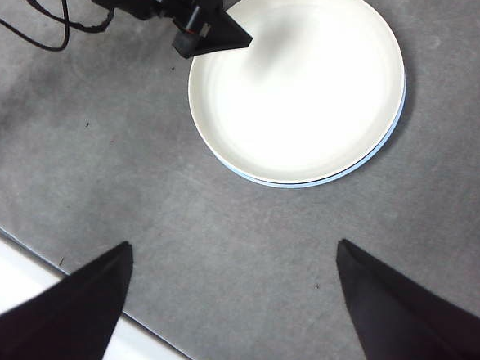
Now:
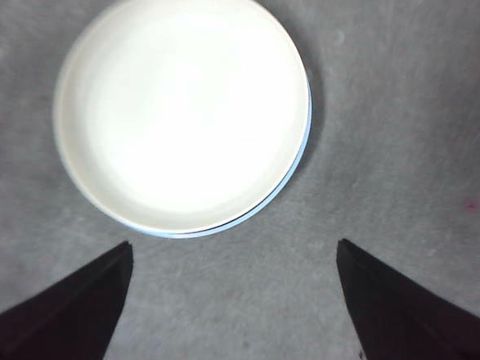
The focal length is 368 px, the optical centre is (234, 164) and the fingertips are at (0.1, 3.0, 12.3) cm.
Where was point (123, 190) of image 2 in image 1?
[231, 146]
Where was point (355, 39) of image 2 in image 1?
[449, 45]
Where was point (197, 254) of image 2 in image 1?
[284, 207]
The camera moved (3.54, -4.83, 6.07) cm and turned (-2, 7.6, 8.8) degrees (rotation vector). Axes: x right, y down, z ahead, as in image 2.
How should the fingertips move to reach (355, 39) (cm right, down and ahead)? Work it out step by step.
In image 1: (449, 45)
Lens distortion: small
With the camera's turn undone = (449, 45) rotated by (2, -7.6, -8.8) degrees = (370, 12)
Disparity in y = 12 − 39 = -27 px
Pixels from centre = 12 − 164 = -152 px
Depth = (focal length × move down − pixels from centre × move ahead) / disparity = (368 × (-4.83) − (-152) × 6.07) / (-27) = (-1777.44 − (-922.64)) / (-27) = -854.8 / (-27) = 31.7 cm
Right of the camera = (x − centre x) × depth / focal length = (355 − 234) × 31.7 / 368 = 10.4 cm
Down from the camera = (y − centre y) × depth / focal length = (39 − 164) × 31.7 / 368 = -10.8 cm
Offset = (right, down, depth) − fingertips = (10.4, -10.8, 31.7) − (0.1, 3.0, 12.3) = (10.3, -13.8, 19.4) cm
Between the fingers? no
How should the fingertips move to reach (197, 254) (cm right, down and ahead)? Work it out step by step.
In image 1: (284, 207)
Lens distortion: small
With the camera's turn undone = (284, 207) rotated by (2, -7.6, -8.8) degrees = (240, 189)
Disparity in y = 189 − 254 = -65 px
Pixels from centre = 189 − 164 = 25 px
Depth = (focal length × move down − pixels from centre × move ahead) / disparity = (368 × (-4.83) − 25 × 6.07) / (-65) = (-1777.44 − 151.75) / (-65) = -1929.19 / (-65) = 29.7 cm
Right of the camera = (x − centre x) × depth / focal length = (197 − 234) × 29.7 / 368 = -3.0 cm
Down from the camera = (y − centre y) × depth / focal length = (254 − 164) × 29.7 / 368 = 7.3 cm
Offset = (right, down, depth) − fingertips = (-3.0, 7.3, 29.7) − (0.1, 3.0, 12.3) = (-3.1, 4.3, 17.4) cm
Between the fingers? no
